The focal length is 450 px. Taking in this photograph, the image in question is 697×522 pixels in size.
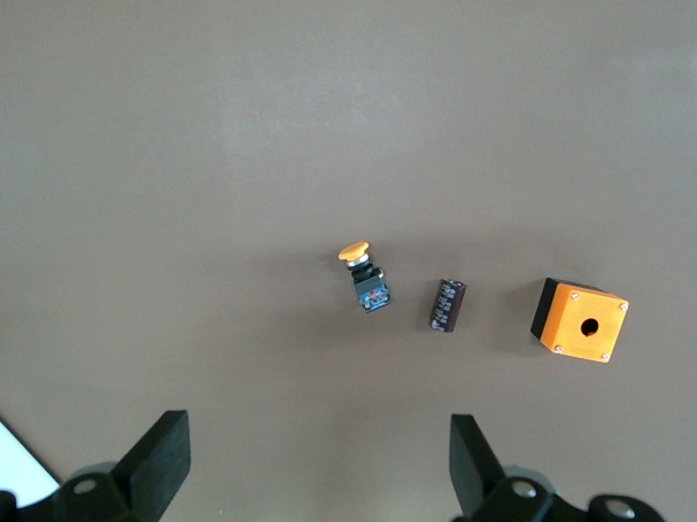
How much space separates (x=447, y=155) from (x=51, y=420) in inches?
24.67

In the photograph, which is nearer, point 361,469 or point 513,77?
point 513,77

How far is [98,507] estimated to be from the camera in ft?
0.34

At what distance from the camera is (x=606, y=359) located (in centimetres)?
50.9

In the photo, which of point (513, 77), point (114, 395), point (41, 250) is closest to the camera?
point (513, 77)

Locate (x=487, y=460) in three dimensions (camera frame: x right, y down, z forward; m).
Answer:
(0.037, 0.053, 0.117)

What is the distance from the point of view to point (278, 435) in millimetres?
604

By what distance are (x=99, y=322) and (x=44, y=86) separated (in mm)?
288

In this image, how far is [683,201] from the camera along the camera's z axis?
0.54m

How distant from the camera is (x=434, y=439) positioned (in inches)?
23.84

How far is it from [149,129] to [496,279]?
45.6cm

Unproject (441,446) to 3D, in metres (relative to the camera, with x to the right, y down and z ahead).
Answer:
(0.128, 0.257, 0.608)

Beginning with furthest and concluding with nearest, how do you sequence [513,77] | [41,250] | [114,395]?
[114,395]
[41,250]
[513,77]

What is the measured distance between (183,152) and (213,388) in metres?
0.30

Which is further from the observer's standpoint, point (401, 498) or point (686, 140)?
point (401, 498)

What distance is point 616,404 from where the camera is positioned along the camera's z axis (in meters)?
0.59

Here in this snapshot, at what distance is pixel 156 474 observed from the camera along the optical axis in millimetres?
125

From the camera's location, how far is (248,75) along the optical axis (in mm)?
505

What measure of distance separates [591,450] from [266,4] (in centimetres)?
70.6

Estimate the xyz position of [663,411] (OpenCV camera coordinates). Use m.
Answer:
(0.430, 0.206, 0.596)

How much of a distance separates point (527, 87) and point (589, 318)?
275 millimetres

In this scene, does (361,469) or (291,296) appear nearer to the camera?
(291,296)

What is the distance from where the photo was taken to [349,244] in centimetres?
54.8
